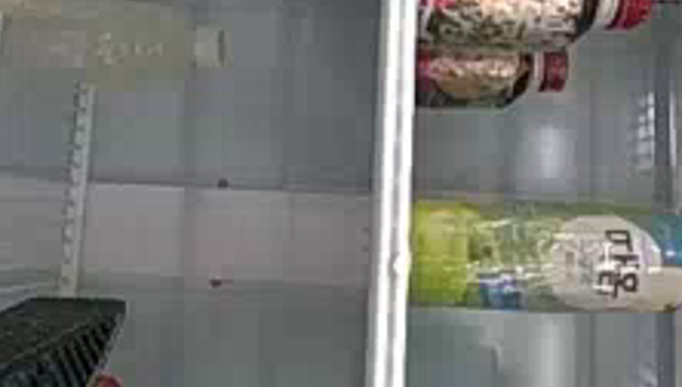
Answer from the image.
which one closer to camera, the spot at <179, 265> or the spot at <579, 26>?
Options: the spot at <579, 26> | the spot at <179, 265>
the spot at <579, 26>
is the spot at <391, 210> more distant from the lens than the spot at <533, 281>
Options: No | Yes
No
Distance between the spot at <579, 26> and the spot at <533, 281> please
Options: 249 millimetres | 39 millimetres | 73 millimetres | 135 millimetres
135 millimetres
